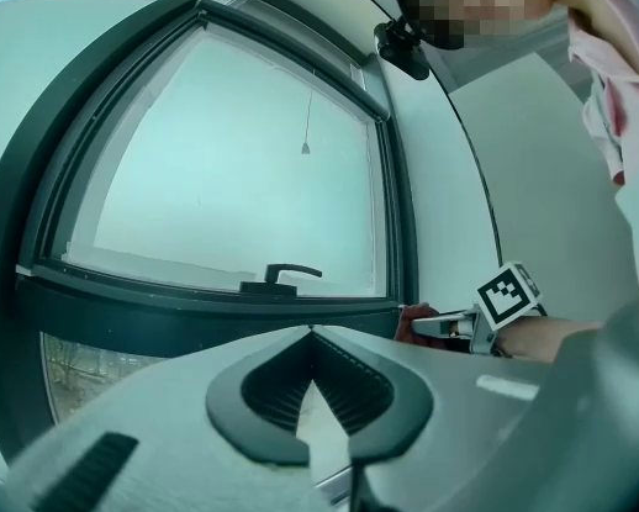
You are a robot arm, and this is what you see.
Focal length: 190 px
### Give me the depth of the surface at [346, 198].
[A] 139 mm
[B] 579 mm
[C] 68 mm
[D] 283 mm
[B] 579 mm

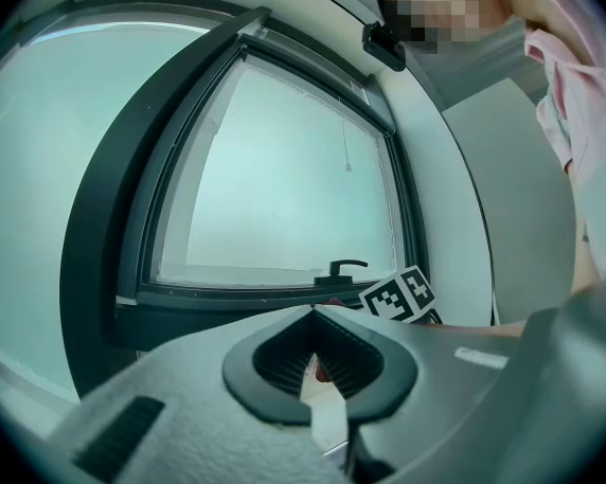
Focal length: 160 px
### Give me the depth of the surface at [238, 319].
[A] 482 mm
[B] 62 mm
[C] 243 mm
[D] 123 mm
[C] 243 mm

